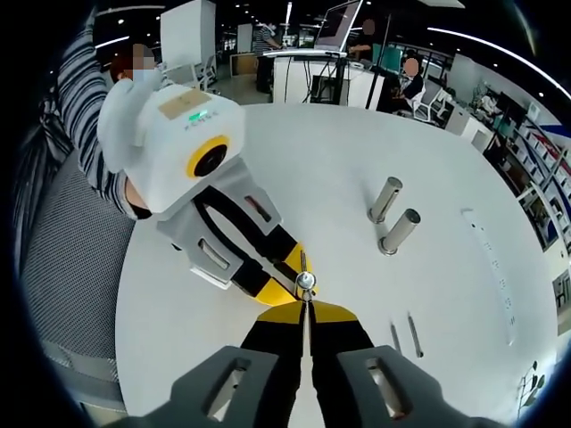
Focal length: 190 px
The camera sees the surface at (229, 110) at a depth of 7.4 centimeters.
The camera sees the surface at (301, 81) at a depth of 161.1 centimeters.
The camera sees the surface at (383, 210) at a depth of 22.0 centimeters.
